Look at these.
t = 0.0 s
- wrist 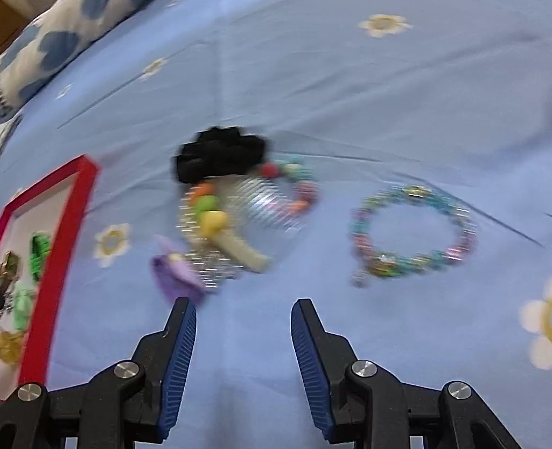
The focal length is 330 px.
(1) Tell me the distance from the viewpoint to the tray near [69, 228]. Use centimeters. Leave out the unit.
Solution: 28.7
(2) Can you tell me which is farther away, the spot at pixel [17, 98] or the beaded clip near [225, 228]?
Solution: spot at pixel [17, 98]
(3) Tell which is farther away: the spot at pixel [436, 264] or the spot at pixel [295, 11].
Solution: spot at pixel [295, 11]
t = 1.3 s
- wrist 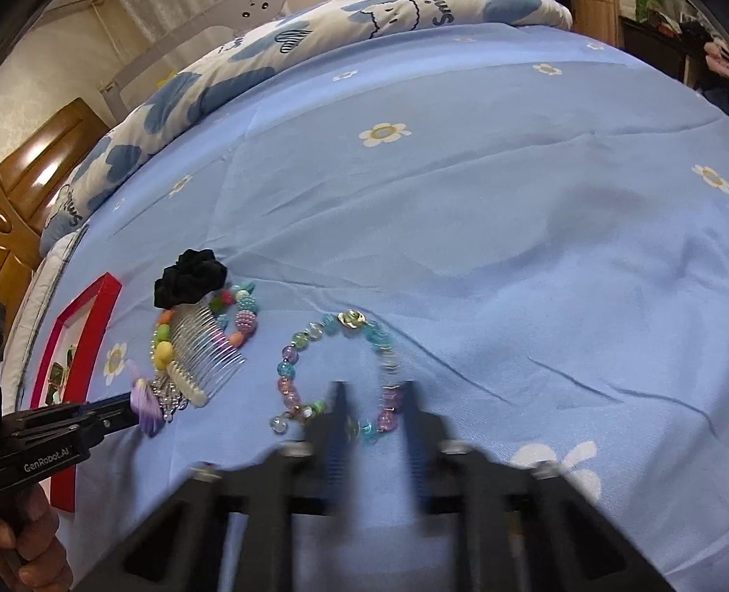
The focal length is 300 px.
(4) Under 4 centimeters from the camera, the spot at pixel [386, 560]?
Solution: No
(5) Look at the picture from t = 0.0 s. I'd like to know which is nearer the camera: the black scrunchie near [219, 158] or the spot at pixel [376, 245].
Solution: spot at pixel [376, 245]
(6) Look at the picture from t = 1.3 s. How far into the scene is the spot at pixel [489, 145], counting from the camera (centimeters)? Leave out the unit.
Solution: 20.8
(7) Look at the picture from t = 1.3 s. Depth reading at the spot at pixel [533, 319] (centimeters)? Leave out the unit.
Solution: 11.9
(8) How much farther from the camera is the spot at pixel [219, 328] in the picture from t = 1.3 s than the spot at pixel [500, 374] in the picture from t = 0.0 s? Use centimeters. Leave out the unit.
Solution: 5.8
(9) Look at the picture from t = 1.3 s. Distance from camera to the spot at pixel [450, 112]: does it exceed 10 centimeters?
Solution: Yes
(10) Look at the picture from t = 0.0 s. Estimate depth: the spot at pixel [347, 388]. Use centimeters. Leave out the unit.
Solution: 7.6
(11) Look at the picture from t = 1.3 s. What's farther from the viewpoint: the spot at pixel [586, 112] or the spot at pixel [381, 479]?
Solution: spot at pixel [586, 112]
